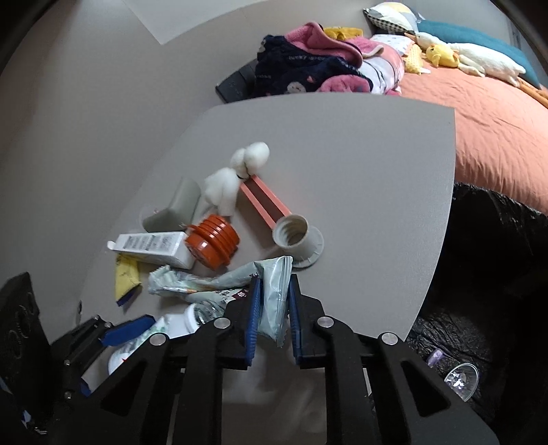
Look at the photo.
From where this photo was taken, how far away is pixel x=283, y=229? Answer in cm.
~13.9 cm
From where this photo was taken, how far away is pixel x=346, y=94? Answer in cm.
~22.6 cm
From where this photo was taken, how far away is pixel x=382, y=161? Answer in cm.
~15.5 cm
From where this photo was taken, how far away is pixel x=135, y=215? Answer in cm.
~32.0 cm
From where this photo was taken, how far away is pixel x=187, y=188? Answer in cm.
~21.5 cm
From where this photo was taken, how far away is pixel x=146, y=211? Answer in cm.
~30.5 cm
